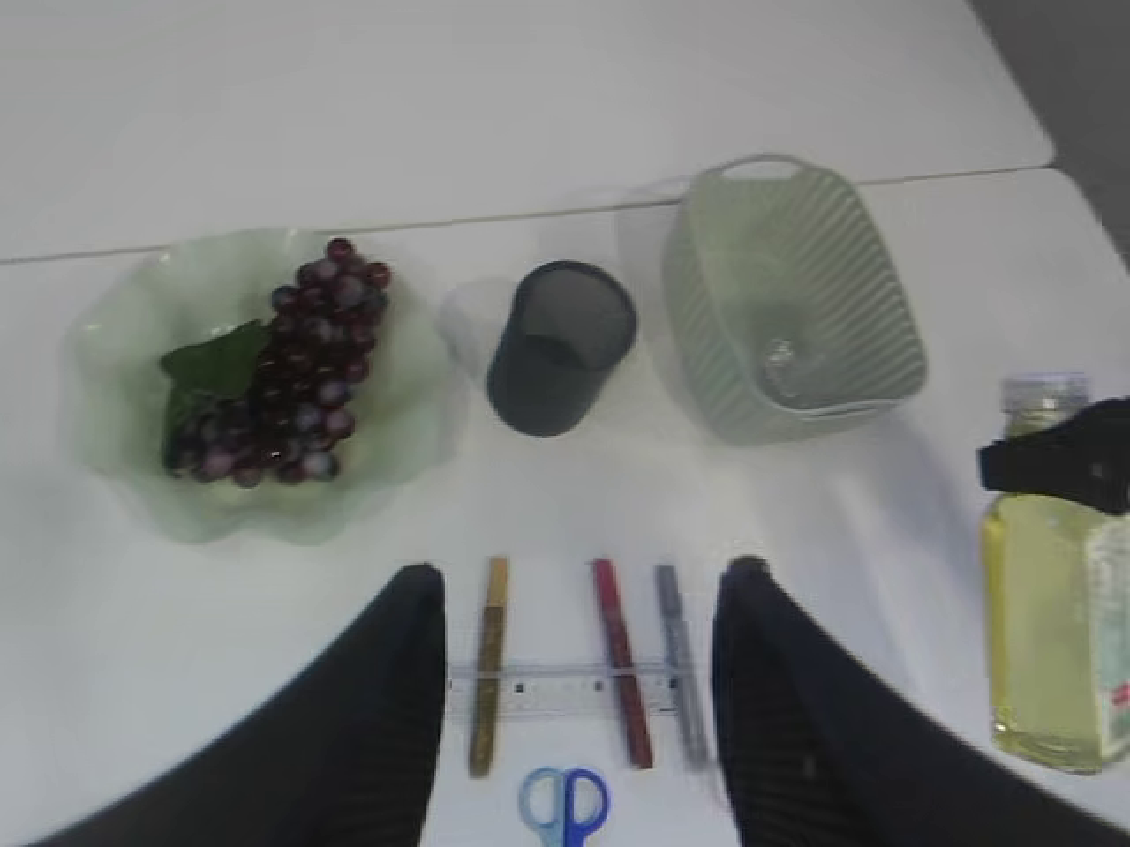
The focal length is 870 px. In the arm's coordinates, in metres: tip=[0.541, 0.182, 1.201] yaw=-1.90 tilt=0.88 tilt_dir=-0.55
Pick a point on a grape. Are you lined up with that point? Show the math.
Grape: pixel (320, 466)
Going straight down, the gripper lands at: (365, 799)
Gap right in the image ≈ -0.052 m
Gap up in the image ≈ 0.184 m
Image right, in the arm's axes = (cos(yaw), sin(yaw)) = (cos(-1.90), sin(-1.90)) = (-0.323, -0.946)
Image up, in the arm's axes = (-sin(yaw), cos(yaw)) = (0.946, -0.323)
Move = gap right × image right + gap up × image up = -0.052 × (-0.323, -0.946) + 0.184 × (0.946, -0.323) = (0.191, -0.010) m
Goal = tip + move = (0.541, 0.182) + (0.191, -0.010) = (0.732, 0.172) m
Distance to move = √(0.191² + (-0.010)²) = 0.191 m
Lined up (within 0.02 m)? 0.191 ≥ 0.02, so no
